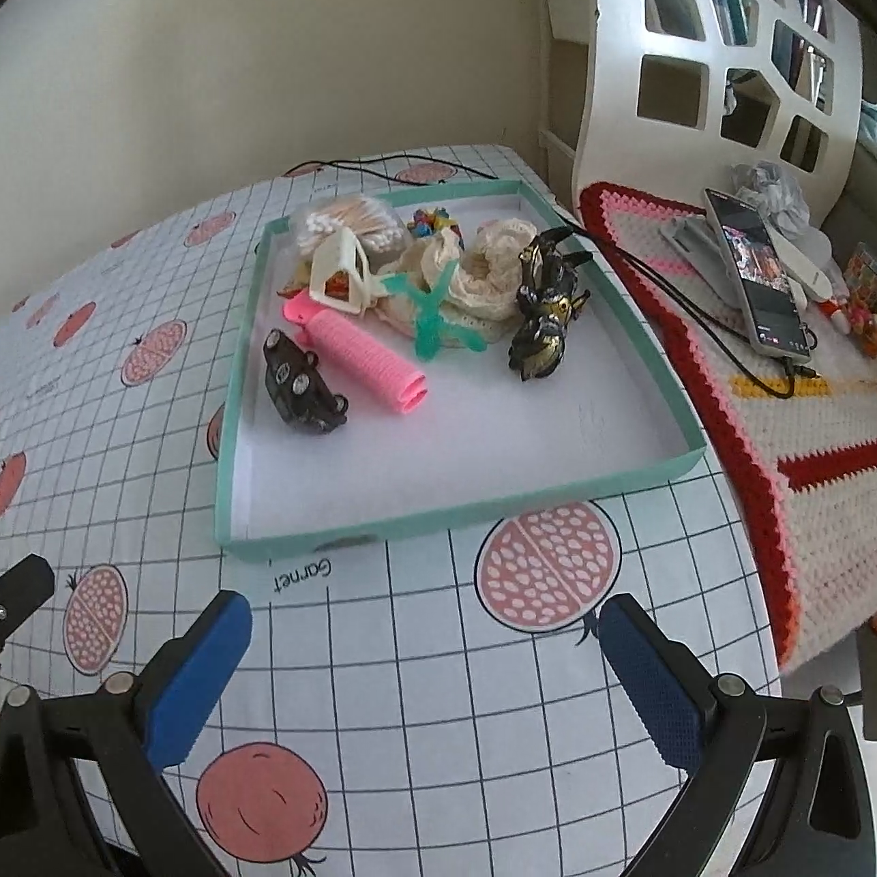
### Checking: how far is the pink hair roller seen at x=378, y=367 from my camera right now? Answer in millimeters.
About 206 mm.

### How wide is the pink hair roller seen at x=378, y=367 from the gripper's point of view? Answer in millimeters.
The pink hair roller seen at x=378, y=367: about 22 mm.

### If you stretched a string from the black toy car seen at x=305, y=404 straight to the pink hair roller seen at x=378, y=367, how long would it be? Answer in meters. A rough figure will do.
0.04 m or so.

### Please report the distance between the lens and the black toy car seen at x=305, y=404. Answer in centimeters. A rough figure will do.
Somewhere near 20 cm.

